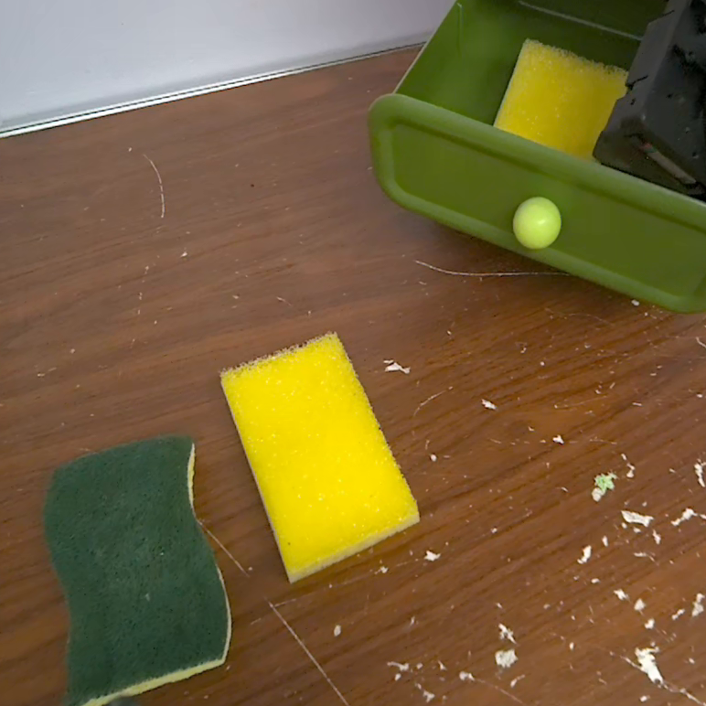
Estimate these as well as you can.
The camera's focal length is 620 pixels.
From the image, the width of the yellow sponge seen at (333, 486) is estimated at 7 centimeters.
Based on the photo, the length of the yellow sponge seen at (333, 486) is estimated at 12 centimeters.
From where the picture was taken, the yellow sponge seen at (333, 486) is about 31 centimeters away.
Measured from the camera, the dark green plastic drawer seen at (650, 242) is 31 centimeters away.
